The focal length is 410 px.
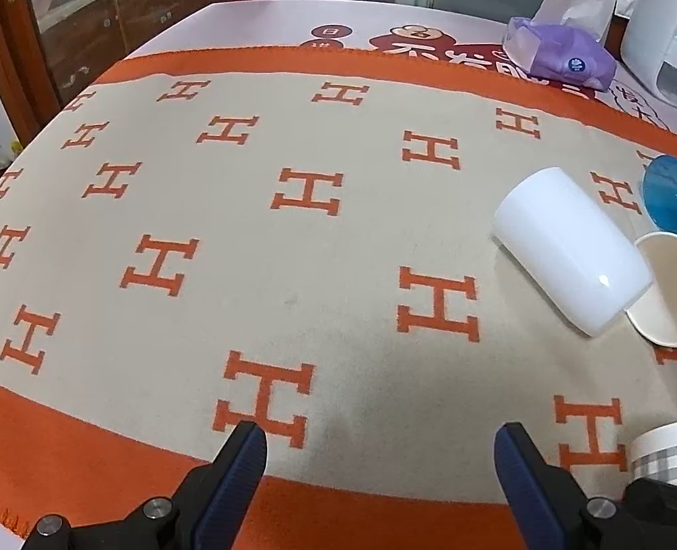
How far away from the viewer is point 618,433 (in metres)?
0.171

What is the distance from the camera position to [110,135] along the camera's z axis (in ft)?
1.124

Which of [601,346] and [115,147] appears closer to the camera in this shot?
[601,346]

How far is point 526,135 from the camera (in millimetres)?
337

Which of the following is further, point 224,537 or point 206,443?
point 206,443

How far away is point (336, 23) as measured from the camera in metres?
0.520

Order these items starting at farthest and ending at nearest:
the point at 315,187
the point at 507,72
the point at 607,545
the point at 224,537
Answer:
the point at 507,72, the point at 315,187, the point at 224,537, the point at 607,545

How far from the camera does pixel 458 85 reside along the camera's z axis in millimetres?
390

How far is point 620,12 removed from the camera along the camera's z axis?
0.497 metres

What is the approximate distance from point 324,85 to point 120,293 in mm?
276

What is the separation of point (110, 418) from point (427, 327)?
181 mm

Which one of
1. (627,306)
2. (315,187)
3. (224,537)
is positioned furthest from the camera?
(315,187)

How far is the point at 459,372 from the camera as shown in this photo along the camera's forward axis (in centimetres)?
19.8

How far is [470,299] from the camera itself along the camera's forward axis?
225mm

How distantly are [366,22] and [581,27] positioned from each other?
1.017 feet

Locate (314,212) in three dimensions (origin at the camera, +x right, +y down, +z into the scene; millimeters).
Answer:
(-16, -41, 266)

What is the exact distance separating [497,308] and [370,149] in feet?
0.534

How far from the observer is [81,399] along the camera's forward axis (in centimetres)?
18.7

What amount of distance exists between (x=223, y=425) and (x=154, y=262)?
4.68 inches

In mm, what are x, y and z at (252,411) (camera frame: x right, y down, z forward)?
(-43, 65, 186)

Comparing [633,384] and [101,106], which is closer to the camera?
[633,384]

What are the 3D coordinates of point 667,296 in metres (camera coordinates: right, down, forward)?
(0.205, 0.008, 0.193)

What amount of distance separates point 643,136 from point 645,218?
186 mm
